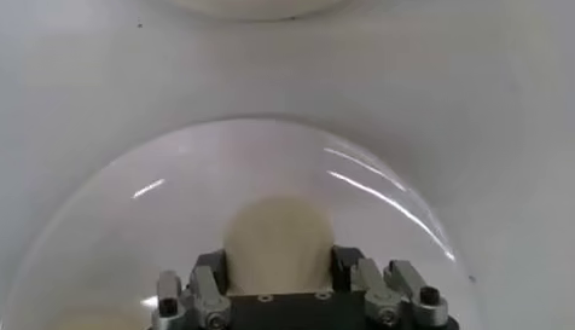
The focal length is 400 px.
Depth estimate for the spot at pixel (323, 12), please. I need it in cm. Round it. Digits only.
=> 30
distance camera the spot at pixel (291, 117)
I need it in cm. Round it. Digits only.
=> 29
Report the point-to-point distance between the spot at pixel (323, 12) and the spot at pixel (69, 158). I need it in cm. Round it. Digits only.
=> 21
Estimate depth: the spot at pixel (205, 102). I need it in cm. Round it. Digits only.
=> 28
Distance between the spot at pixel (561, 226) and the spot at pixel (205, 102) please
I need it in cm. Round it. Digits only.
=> 30
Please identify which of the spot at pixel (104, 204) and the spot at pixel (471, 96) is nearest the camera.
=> spot at pixel (104, 204)
